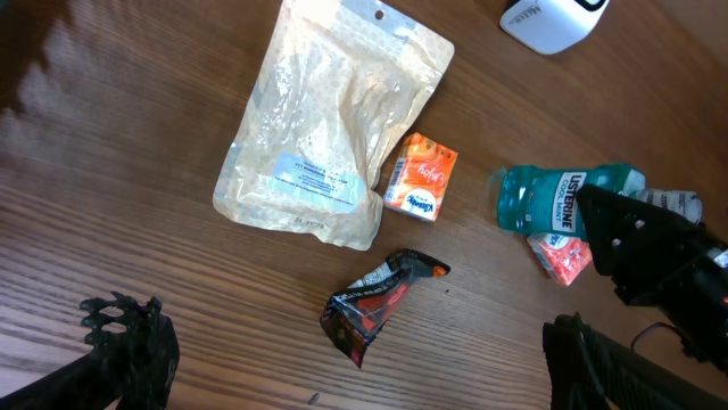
Along its own axes, the gripper should go toward the white packet at (355,64) by 1 centimeter left and 4 centimeters up.
The bottle at (537,198) is located 33 centimeters from the end effector's fingertips.
The white barcode scanner at (549,23) is located 42 centimeters from the end effector's fingertips.
The camera sees the white packet at (355,64) at a depth of 32 centimeters.
